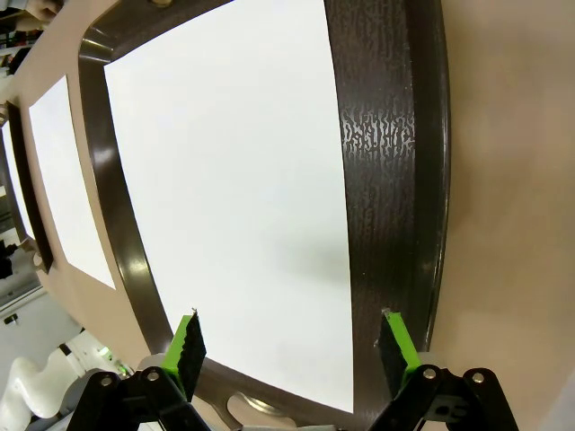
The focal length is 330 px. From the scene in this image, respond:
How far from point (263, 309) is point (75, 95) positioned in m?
0.315

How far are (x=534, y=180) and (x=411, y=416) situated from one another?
113mm

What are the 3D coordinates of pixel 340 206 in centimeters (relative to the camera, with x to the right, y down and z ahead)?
(2.7, -0.9, 16.7)

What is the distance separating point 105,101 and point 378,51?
23.7cm

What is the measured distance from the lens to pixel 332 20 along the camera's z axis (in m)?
0.132

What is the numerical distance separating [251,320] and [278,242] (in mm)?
81

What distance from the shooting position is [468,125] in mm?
124

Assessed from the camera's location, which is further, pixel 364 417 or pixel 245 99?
pixel 364 417

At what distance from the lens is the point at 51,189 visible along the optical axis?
1.433 feet

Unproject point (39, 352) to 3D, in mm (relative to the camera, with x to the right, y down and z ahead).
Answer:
(-3343, 1724, 3169)

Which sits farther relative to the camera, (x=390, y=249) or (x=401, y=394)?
(x=390, y=249)

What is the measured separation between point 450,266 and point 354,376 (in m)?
0.109

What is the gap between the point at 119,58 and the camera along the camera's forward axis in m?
0.221

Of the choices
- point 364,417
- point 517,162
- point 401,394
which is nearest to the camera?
point 401,394

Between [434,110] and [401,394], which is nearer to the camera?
[401,394]

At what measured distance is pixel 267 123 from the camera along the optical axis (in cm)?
17.3

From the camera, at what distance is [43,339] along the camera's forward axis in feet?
10.639

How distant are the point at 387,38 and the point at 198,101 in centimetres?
12.4

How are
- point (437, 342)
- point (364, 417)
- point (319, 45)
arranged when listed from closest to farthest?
point (319, 45) < point (437, 342) < point (364, 417)

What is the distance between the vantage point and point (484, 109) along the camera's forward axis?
0.386ft

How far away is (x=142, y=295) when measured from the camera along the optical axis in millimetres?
312

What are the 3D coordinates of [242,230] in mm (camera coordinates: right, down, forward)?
(-31, 4, 212)

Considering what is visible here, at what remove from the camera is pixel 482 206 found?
13.3cm
